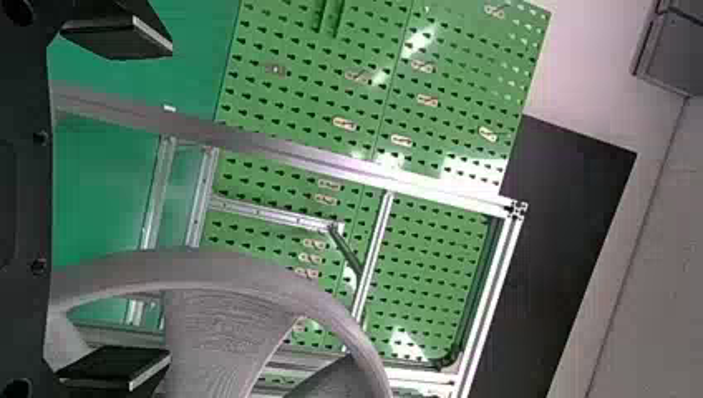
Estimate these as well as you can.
Relative to the camera, pixel x=543, y=216 sits at a depth of 4.7 feet.
Pixel x=652, y=228 and pixel x=554, y=153 are 2.3 feet apart.
From the lens, pixel x=645, y=32 is about 4.8 feet away.
